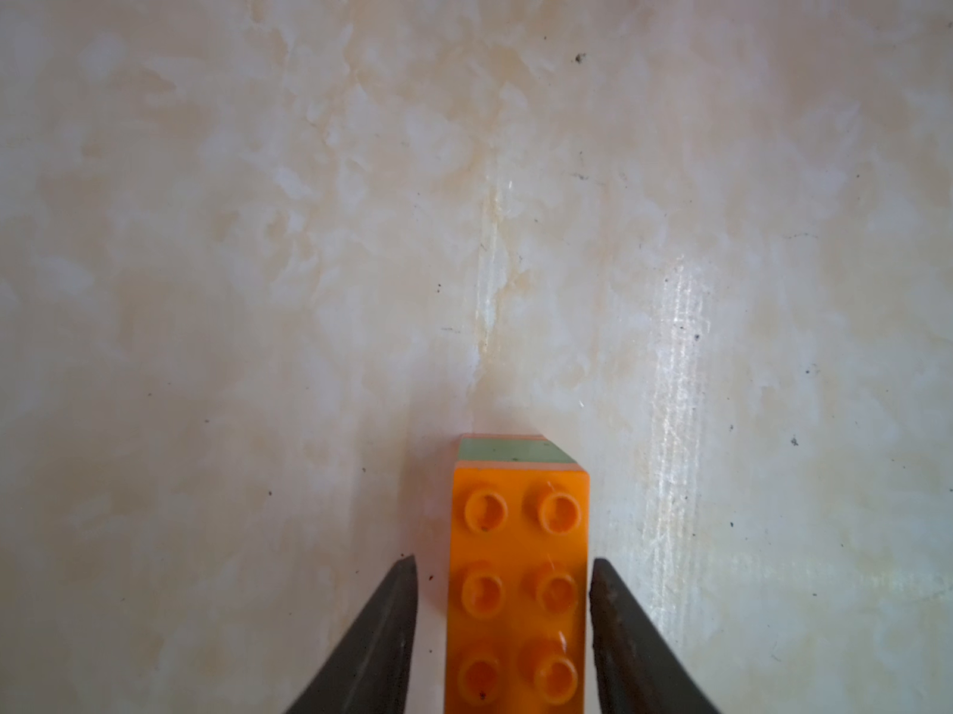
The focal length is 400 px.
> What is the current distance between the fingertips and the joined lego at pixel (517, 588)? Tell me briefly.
I estimate 0.3 inches.
